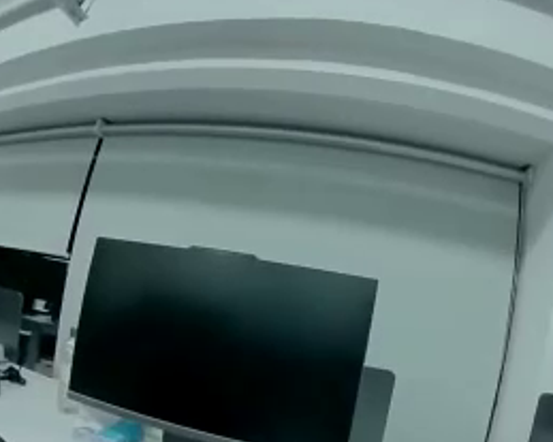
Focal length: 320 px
### Checking: how far is the spot at pixel (509, 223) from my camera right now? [centimetres] No need to be exact. Don't use digits.
one hundred one centimetres

### Given the spot at pixel (137, 122) and the spot at pixel (387, 332), return the one farther from the camera.
the spot at pixel (137, 122)

### I need to know which of the spot at pixel (515, 227) and the spot at pixel (539, 321) is farther from the camera.
the spot at pixel (515, 227)

### What's the z-distance of the spot at pixel (92, 62) from the camera? [centimetres] No need to be exact. Don't use digits.
one hundred thirty-five centimetres

